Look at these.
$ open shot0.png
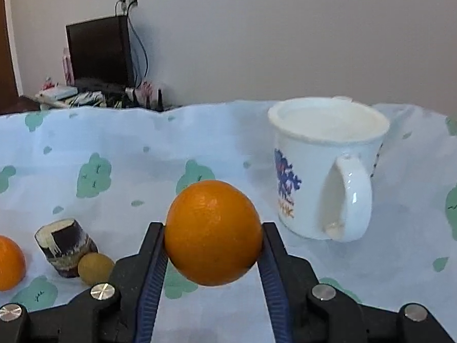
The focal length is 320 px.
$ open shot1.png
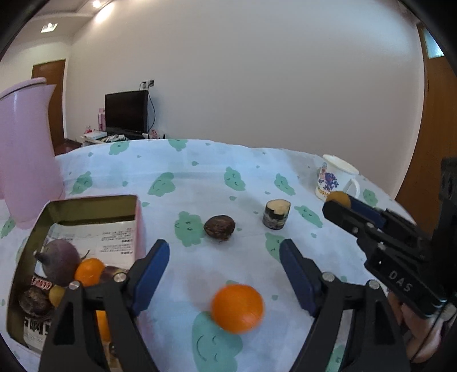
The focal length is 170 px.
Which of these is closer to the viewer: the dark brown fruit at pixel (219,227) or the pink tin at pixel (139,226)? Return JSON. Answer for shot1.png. {"estimate": "pink tin"}
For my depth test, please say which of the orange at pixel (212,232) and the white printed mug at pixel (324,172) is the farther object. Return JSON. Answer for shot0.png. {"estimate": "white printed mug"}
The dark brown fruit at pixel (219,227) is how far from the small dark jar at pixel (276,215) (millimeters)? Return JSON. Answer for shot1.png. {"estimate_mm": 88}
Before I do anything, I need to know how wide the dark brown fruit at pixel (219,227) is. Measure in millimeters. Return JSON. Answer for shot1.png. {"estimate_mm": 36}
